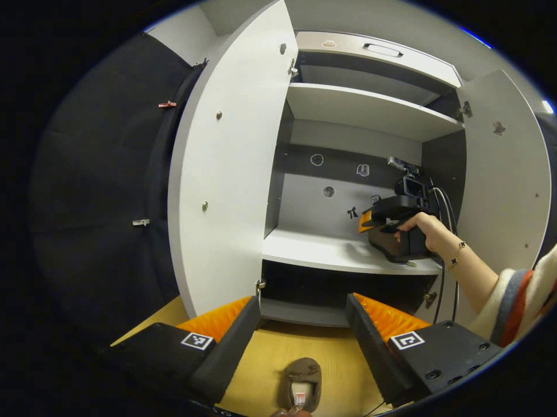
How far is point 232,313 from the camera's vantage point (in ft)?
0.374

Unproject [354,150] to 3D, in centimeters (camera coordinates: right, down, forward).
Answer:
(26.2, -23.6, 58.4)

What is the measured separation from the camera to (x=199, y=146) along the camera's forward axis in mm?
152

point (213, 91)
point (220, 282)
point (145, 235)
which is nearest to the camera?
point (213, 91)

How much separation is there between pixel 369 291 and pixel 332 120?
2.253 ft

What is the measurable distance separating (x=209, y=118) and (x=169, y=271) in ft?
3.597

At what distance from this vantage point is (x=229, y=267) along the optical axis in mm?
252

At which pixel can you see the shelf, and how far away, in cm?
(315, 252), 44.2 cm

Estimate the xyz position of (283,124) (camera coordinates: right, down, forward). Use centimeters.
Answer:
(0.7, -26.6, 46.8)

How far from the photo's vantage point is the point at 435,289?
29.8 cm

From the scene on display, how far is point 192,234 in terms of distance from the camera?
0.164 metres

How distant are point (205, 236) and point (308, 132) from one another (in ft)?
1.900

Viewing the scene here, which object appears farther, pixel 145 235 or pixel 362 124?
pixel 145 235

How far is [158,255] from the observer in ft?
2.819

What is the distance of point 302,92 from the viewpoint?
39.7cm

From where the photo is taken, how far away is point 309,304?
454 millimetres

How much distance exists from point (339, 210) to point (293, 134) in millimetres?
357

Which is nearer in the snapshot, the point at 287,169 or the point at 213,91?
the point at 213,91
